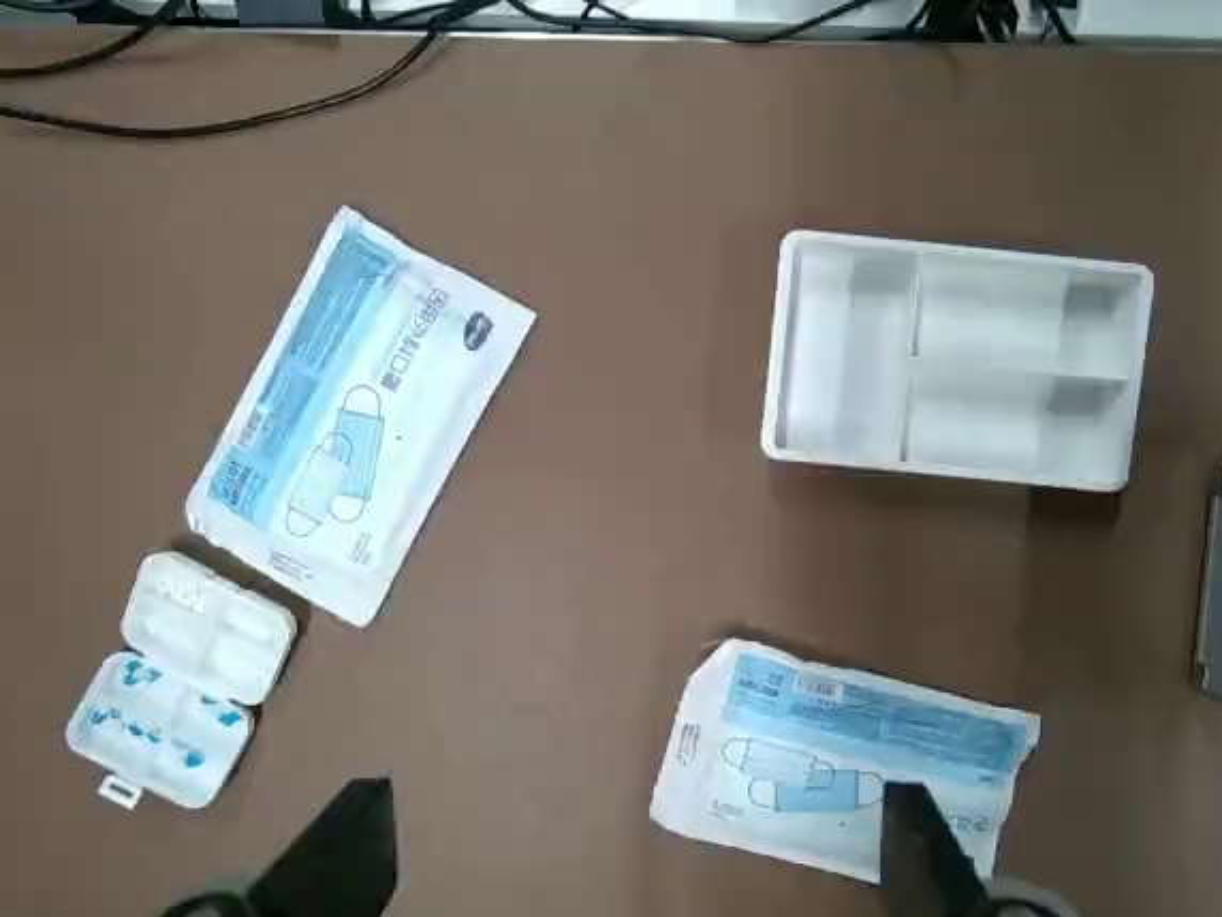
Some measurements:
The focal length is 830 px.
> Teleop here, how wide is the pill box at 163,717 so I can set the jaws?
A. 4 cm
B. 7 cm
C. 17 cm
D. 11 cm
D
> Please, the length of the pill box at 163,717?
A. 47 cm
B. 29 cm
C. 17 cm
C
